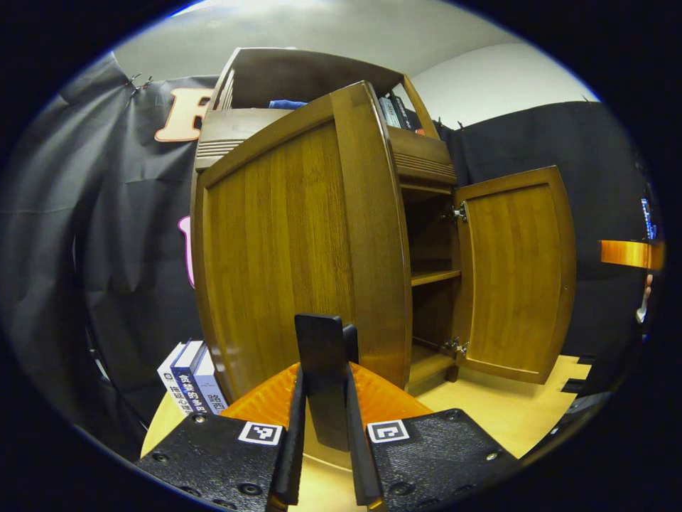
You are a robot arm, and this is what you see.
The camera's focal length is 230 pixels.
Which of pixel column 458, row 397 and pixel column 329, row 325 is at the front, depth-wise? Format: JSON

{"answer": "pixel column 329, row 325"}

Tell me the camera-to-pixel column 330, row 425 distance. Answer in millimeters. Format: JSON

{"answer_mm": 106}

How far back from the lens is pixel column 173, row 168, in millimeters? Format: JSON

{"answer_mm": 520}

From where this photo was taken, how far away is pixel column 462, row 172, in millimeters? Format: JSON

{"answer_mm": 1099}

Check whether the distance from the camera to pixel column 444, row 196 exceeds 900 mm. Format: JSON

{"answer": false}

